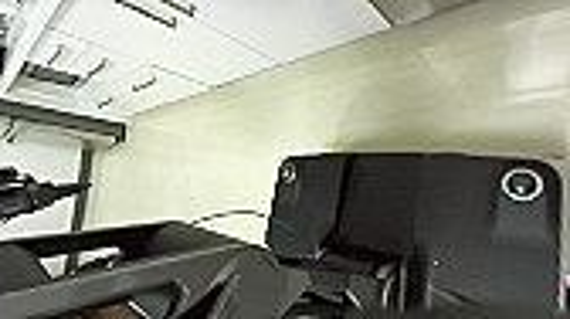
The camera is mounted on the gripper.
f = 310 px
Prompt: Can you measure point column 507, row 290 to point column 303, row 130? Use inches.
Response: About 33.9 inches.

Prompt: Estimate the camera's range to point column 510, row 174. Use inches.
Response: 21.0 inches from the camera.

Prompt: Can you tell how far point column 391, row 35 is from the camera? Use inches.
Response: Estimated at 40.7 inches.

Prompt: Is it point column 303, row 130 or point column 391, row 89 that's farther from the camera?
Response: Point column 303, row 130 sits farther back.

Prompt: Of point column 76, row 49 and point column 507, row 290, which sits deeper in the scene?
Response: Point column 76, row 49, by depth.

Prompt: Less than 53 inches from the camera: is that where point column 402, row 147 is? Reply YES or NO.
Response: YES

